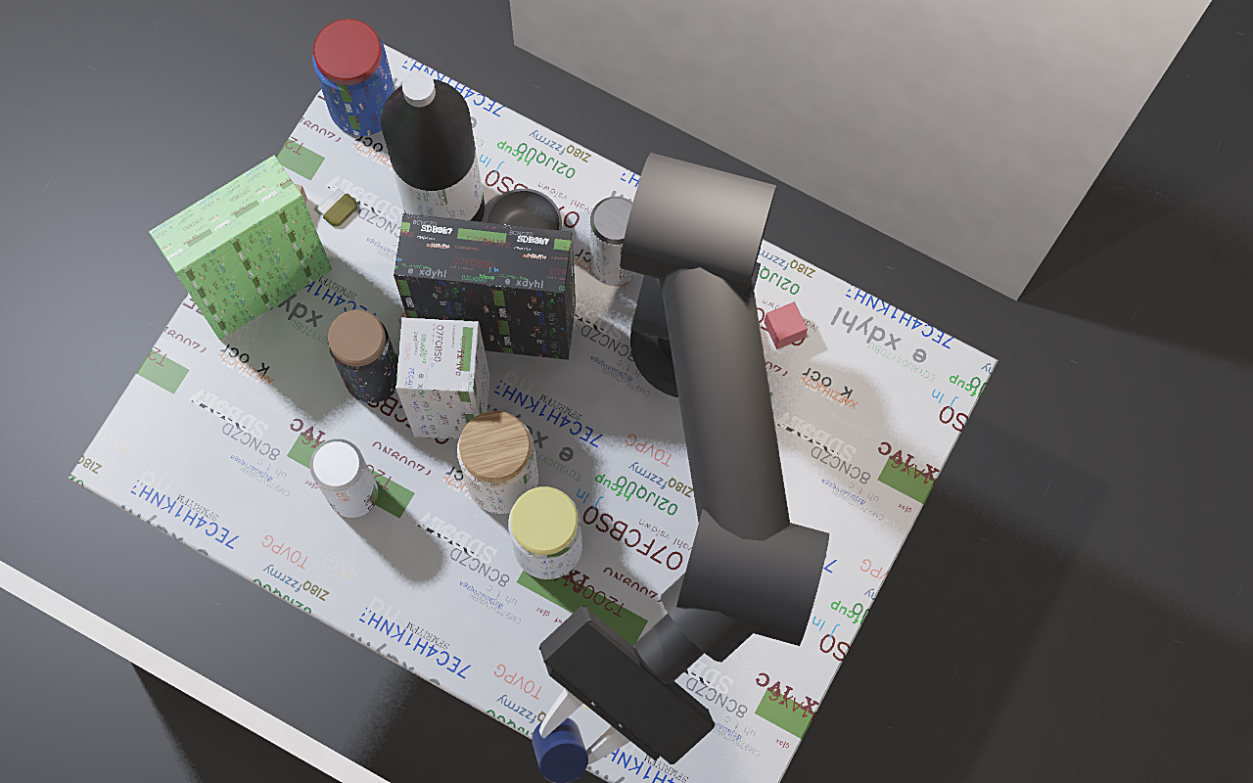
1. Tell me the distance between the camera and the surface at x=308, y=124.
That's 212 centimeters.
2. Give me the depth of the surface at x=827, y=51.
The camera is 233 centimeters from the surface at x=827, y=51.
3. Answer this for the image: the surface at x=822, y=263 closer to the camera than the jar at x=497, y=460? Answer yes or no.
no
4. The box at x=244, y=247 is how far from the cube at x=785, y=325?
Just about 57 centimeters.
